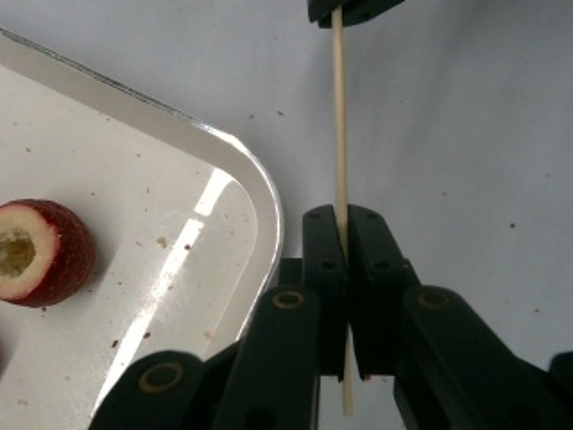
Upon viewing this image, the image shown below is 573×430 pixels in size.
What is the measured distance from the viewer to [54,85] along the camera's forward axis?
0.422 ft

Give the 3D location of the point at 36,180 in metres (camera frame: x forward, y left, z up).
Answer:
(0.129, 0.082, 0.011)

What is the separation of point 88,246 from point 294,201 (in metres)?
0.066

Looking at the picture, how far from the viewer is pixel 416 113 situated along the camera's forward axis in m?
0.134

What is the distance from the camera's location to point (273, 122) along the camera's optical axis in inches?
5.27

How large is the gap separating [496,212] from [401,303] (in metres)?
0.085

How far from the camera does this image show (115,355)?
126 mm

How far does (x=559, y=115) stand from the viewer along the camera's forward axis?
0.134m

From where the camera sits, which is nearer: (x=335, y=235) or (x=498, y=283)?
(x=335, y=235)

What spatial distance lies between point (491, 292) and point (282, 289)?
94 mm

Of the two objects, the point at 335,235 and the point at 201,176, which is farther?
the point at 201,176

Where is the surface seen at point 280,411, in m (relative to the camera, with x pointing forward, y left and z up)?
(0.047, 0.001, -0.024)

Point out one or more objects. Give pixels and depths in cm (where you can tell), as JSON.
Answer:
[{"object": "thin wooden skewer", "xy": [337, 117]}, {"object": "small white tray", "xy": [260, 189], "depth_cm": 12.0}]

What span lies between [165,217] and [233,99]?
4.6cm

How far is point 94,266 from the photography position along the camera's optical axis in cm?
12.8

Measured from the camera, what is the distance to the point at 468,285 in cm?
13.1

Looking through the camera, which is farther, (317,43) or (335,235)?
(317,43)

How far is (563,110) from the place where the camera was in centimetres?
13.4
